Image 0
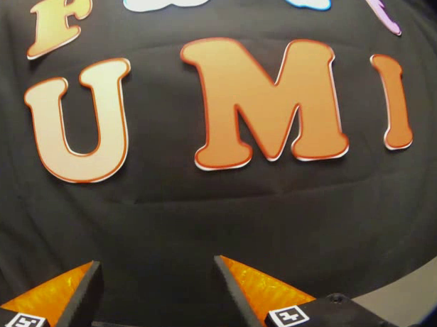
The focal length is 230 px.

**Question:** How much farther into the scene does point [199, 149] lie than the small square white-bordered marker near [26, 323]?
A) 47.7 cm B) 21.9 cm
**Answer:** A)

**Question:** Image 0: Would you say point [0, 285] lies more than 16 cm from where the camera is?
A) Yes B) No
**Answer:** A)

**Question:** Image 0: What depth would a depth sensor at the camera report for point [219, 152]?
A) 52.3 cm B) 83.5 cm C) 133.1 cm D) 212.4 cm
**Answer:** A)

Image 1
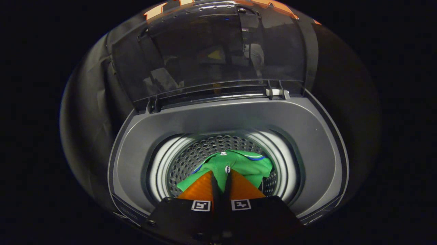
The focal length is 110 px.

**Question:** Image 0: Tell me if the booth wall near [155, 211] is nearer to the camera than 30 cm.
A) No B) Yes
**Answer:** A)

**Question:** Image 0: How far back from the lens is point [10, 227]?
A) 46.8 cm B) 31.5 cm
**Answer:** A)

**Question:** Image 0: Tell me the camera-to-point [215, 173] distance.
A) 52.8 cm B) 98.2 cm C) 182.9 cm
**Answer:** A)

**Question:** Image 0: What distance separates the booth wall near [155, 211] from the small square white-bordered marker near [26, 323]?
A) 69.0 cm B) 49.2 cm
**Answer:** B)

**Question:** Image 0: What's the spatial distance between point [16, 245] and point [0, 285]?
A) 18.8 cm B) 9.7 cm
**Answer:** A)

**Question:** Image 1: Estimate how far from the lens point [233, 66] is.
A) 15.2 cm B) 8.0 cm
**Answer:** A)

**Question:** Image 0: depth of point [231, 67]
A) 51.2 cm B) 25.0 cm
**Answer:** A)

